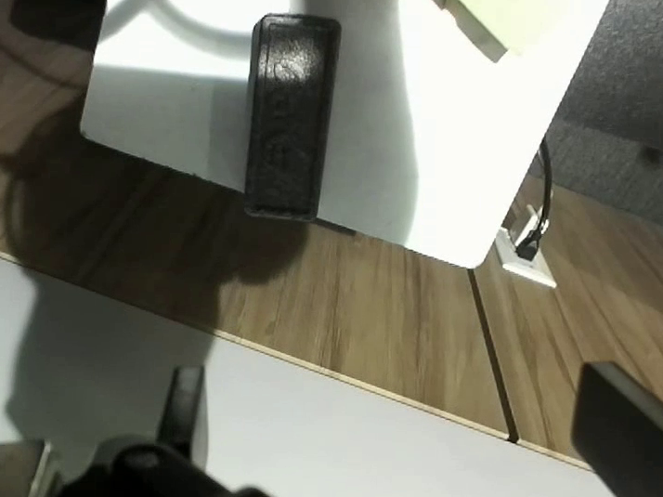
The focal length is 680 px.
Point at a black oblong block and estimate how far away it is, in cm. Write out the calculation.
Location: (295, 39)
Edge pixels: (249, 112), (329, 120)
Size in pixels = √((329 − 249)² + (120 − 112)²) = 80 px
Real size ≈ 5.3 cm
Distance from the camera = focal length × real size / size in pixels = 680 × 5.3 / 80 = 45.0 cm
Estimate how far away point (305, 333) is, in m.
0.681
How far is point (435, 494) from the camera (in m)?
0.559
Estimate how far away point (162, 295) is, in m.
0.660
